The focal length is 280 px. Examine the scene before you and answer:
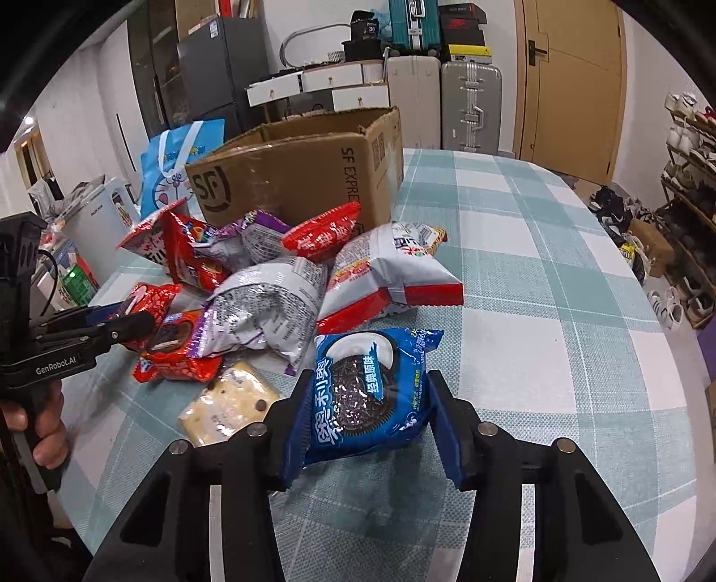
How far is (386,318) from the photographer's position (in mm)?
183

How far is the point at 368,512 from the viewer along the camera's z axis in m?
0.10

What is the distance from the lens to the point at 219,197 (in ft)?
0.74

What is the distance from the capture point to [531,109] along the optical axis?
140.0cm

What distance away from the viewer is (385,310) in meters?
0.18

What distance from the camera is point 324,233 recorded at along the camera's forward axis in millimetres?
176

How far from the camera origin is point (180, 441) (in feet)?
0.21

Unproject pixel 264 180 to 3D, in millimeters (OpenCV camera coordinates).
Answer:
(-90, -109, 201)

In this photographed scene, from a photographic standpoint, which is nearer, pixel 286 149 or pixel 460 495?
pixel 460 495

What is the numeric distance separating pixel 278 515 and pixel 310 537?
0.02 metres

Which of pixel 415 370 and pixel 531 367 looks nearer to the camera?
pixel 415 370

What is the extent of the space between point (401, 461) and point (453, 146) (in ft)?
5.75

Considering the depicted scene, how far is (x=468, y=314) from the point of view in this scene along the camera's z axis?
0.590ft

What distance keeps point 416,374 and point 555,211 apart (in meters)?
0.32

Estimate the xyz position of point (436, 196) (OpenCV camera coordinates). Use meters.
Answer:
(0.080, -0.137, 0.307)

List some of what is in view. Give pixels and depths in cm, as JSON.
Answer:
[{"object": "open SF cardboard box", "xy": [304, 175], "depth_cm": 19.0}, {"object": "pale bread pack", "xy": [228, 403], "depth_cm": 12.9}, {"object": "green checked cloth", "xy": [537, 278], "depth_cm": 19.8}, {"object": "blue Oreo pack", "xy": [369, 387], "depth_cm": 10.4}]

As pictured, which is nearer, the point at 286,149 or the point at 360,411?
the point at 360,411

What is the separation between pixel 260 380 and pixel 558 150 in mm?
2516
